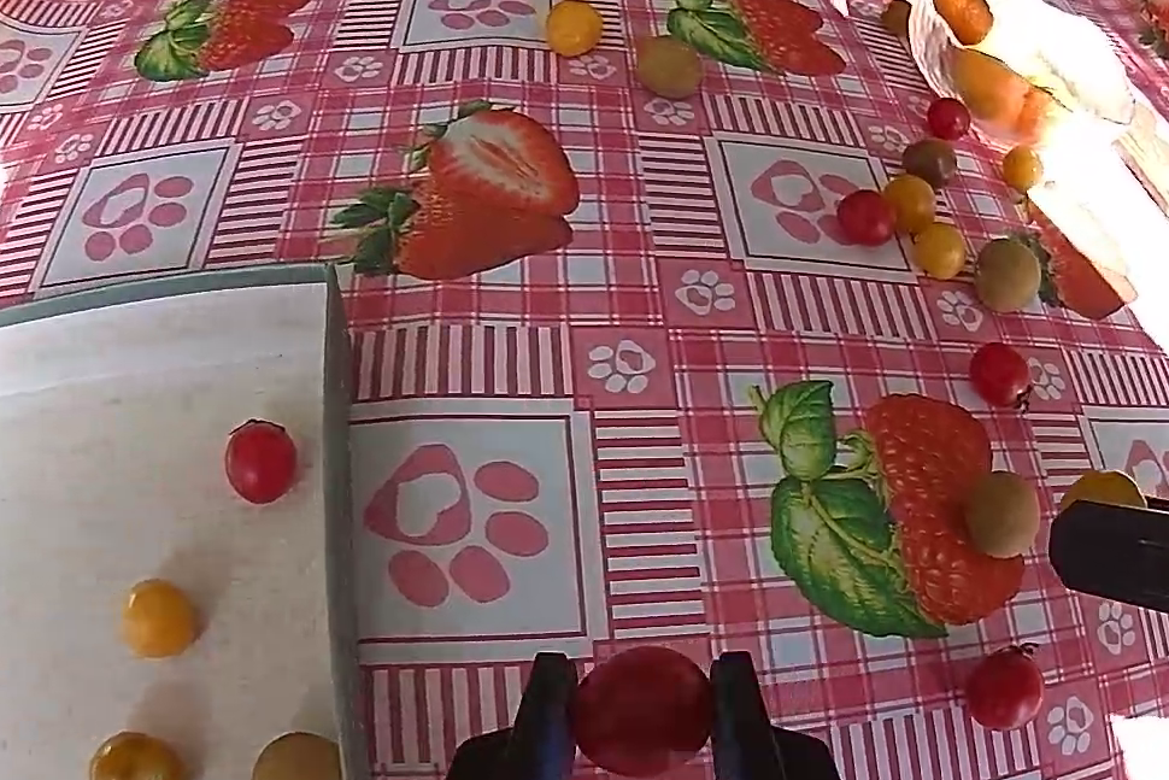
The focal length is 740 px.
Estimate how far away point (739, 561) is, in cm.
19.9
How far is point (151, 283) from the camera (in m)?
0.163
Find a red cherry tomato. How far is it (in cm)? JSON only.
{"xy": [642, 711], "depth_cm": 11.4}
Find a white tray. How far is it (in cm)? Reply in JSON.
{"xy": [34, 371], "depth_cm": 17.3}
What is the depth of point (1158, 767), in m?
0.193
